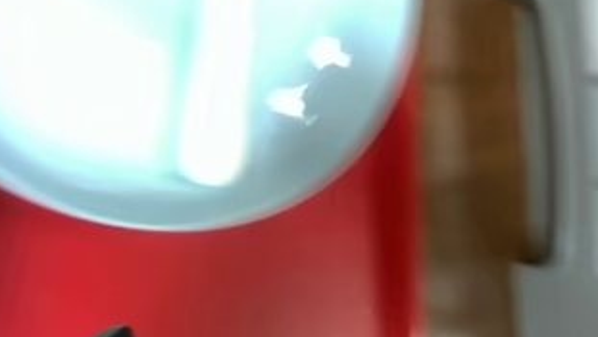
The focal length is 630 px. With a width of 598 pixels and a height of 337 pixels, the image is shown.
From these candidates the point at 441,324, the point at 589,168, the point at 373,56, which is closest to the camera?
the point at 373,56

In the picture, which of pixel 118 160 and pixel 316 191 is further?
pixel 316 191

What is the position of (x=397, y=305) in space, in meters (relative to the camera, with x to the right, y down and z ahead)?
(0.046, 0.063, 0.287)

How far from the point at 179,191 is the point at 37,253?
0.046m

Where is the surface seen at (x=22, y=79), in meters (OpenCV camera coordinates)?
(-0.082, -0.027, 0.205)

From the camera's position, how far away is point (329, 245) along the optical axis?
0.273m

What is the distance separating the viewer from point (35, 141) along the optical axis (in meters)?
0.206

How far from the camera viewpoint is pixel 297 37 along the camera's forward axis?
0.252m

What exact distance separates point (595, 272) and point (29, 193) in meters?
0.256

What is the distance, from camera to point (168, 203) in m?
0.222

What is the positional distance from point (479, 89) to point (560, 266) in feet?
0.344

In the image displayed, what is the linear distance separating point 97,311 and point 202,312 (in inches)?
1.47

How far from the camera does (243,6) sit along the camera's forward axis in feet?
0.772

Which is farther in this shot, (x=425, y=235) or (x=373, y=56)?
(x=425, y=235)

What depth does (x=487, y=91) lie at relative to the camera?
32.0 cm

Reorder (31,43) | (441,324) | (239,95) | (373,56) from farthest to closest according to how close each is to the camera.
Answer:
(441,324)
(373,56)
(239,95)
(31,43)

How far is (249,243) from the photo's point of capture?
25.3 centimetres

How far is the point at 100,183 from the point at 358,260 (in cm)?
11.8

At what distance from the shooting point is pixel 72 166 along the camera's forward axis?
211 mm

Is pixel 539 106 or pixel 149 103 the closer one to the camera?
pixel 149 103

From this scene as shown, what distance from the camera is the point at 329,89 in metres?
0.260

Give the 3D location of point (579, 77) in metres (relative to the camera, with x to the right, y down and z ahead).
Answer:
(0.137, -0.044, 0.286)
